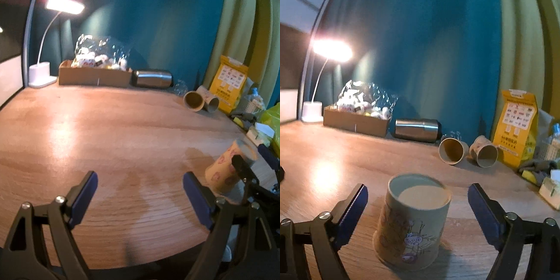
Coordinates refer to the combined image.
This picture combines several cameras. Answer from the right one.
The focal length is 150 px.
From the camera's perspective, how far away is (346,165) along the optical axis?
27.9 centimetres

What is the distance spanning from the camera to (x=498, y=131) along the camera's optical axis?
51.6 centimetres

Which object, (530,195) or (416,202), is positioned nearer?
(416,202)

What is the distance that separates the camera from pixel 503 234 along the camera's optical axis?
2.38 inches

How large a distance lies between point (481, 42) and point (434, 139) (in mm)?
471

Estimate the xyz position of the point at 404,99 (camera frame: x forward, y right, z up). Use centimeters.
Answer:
(61.3, -6.5, 16.7)

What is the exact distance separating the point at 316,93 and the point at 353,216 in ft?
2.19

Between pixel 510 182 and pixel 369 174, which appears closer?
pixel 369 174

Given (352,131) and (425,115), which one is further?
(425,115)

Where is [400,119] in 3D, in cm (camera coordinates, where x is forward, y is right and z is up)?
(54.3, -7.1, 7.2)

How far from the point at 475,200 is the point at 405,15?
685mm

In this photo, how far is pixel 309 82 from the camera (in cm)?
49.8

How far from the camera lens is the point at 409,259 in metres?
0.11

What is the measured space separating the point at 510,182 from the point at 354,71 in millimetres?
678

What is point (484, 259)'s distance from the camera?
0.414 feet

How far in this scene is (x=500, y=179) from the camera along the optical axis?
1.163ft

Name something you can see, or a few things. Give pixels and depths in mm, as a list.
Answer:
- table (326, 164): 259 mm
- lit lamp (312, 110): 501 mm
- steel flask (417, 130): 536 mm
- box (356, 123): 498 mm
- yellow carton (516, 127): 439 mm
- cup (412, 226): 99 mm

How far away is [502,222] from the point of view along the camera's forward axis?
0.07 metres
